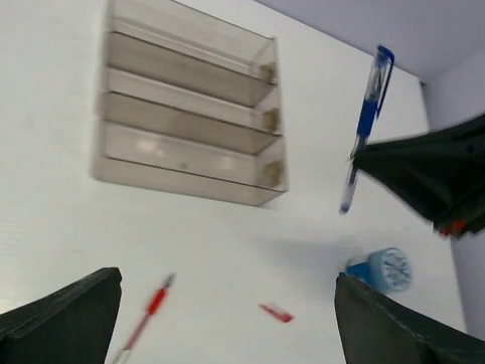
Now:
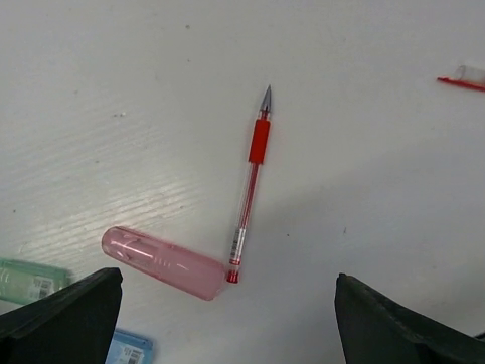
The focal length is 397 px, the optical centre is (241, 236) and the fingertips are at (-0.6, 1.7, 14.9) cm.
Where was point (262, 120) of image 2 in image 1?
[163, 290]
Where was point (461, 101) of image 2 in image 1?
[270, 321]
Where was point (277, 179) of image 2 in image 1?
[161, 326]
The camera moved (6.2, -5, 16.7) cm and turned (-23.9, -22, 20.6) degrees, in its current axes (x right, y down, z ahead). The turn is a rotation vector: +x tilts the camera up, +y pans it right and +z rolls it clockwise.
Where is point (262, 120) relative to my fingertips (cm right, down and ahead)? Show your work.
Match in image 1: (163, 290)
Lens distortion: small
Corrected for the turn = (163, 290) rotated by (23.9, 22, -20.6) degrees = (310, 119)
Parallax in x = 310 - 262 = 48 px
Pixels from centre = 310 - 241 = 69 px
Depth = (focal length * move right - pixels from centre * move ahead) / parallax = (397 * 6.2 - 69 * 16.7) / 48 = (2461.4 - 1152.3) / 48 = 1309.1 / 48 = 27.3 cm
Right of the camera = (x - centre x) * depth / focal length = (262 - 241) * 27.3 / 397 = 1.4 cm
Down from the camera = (y - centre y) * depth / focal length = (120 - 236) * 27.3 / 397 = -8.0 cm
From the fingertips = (right, down, depth) - fingertips = (1.4, -8.0, 27.3) - (-0.6, 1.7, 14.9) = (2.0, -9.7, 12.4) cm
Between the fingers? no
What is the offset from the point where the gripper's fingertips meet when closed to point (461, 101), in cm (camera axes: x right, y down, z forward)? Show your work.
Match in image 1: (270, 321)
Lens distortion: small, but there's too little parallax to triangulate reliably
Depth by eye ≈ 28.6 cm
Right of the camera ≈ 16.1 cm
Down from the camera ≈ -9.9 cm
From the fingertips = (right, down, depth) - fingertips = (16.1, -9.9, 28.6) - (-0.6, 1.7, 14.9) = (16.7, -11.6, 13.7) cm
Between the fingers? no
